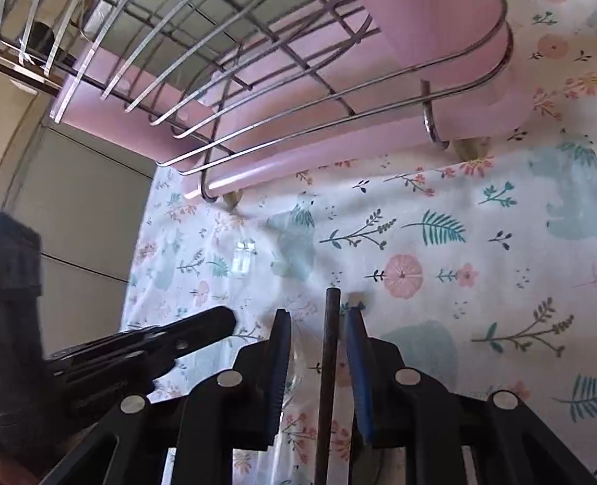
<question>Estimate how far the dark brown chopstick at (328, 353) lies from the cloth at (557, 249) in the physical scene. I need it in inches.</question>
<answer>roughly 4.7 in</answer>
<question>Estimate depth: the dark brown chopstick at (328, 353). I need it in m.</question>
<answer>roughly 0.155 m</answer>
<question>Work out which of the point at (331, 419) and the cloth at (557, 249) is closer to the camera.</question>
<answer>the cloth at (557, 249)</answer>
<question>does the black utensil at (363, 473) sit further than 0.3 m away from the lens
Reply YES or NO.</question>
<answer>NO</answer>
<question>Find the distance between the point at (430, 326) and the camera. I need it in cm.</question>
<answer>roughly 13.2 cm</answer>
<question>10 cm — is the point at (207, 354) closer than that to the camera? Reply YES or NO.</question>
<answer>NO</answer>
